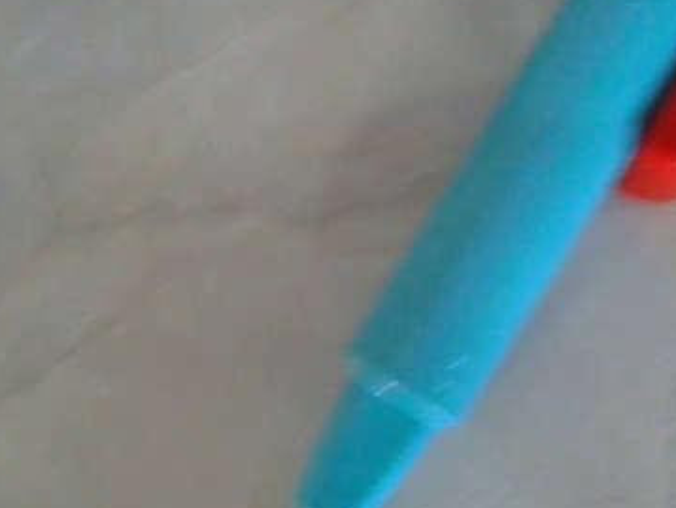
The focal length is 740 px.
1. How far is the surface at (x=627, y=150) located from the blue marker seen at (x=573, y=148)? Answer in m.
0.015 m
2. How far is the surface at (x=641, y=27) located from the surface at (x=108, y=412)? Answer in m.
0.161 m
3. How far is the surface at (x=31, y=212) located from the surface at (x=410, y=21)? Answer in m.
0.119 m
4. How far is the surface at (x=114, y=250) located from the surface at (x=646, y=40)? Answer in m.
0.145 m
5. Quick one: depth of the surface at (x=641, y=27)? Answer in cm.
16.2 cm
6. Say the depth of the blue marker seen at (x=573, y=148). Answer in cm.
16.1 cm
